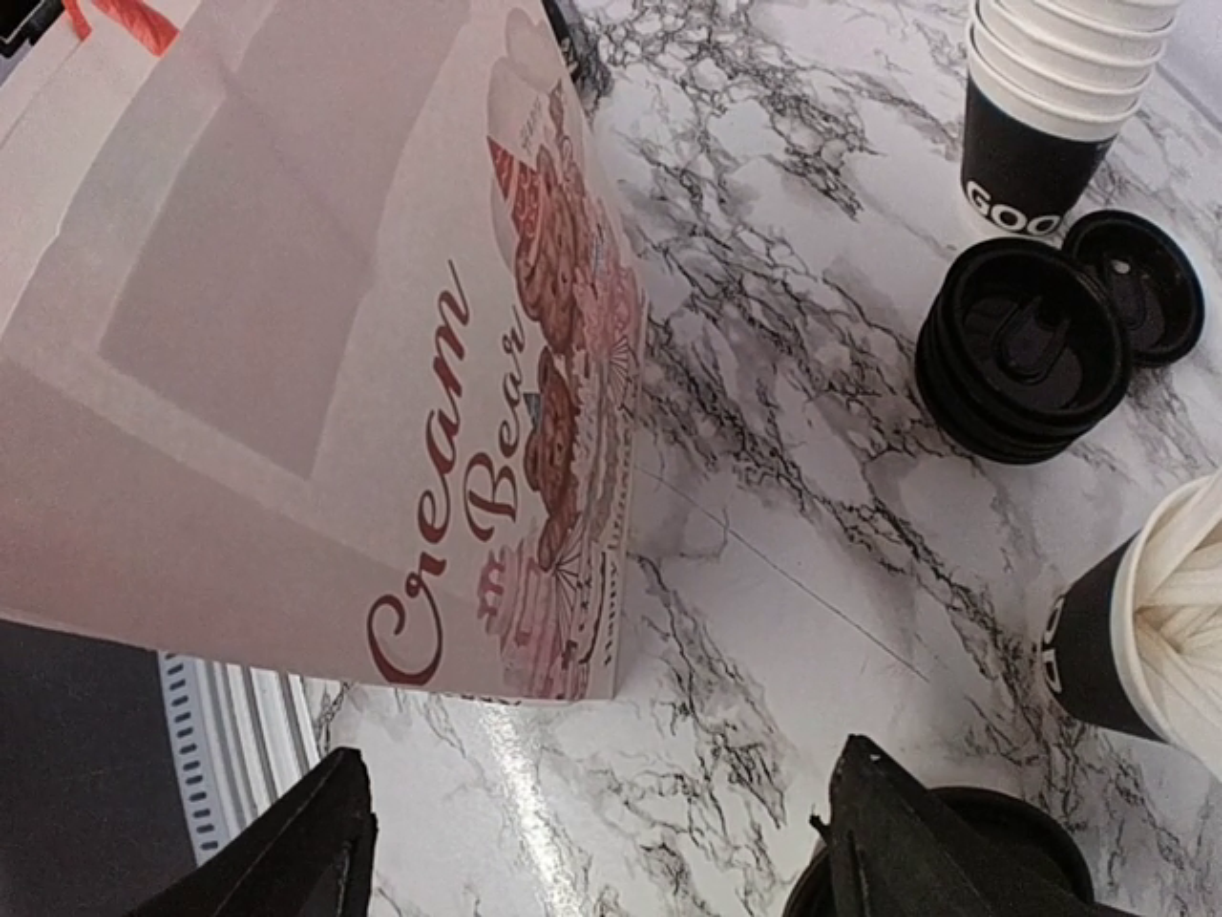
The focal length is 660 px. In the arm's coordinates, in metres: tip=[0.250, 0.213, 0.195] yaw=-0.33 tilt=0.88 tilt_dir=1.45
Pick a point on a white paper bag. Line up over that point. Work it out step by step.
White paper bag: at (346, 383)
Where the gripper would land: (708, 739)
Offset right in the image ≈ -0.032 m
Offset up in the image ≈ 0.059 m
Image right, in the arm's axes = (cos(yaw), sin(yaw)) = (cos(-0.33), sin(-0.33)) = (0.946, -0.324)
Image up, in the arm's axes = (-sin(yaw), cos(yaw)) = (0.324, 0.946)
Move = offset right * image right + offset up * image up = -0.032 * (0.946, -0.324) + 0.059 * (0.324, 0.946) = (-0.011, 0.066) m
Target = tip + move = (0.250, 0.213) + (-0.011, 0.066) = (0.239, 0.279) m
Length of the move = sqrt((-0.011)^2 + 0.066^2) = 0.067 m
Lined up before moving (within 0.02 m)? 0.067 >= 0.02, so no
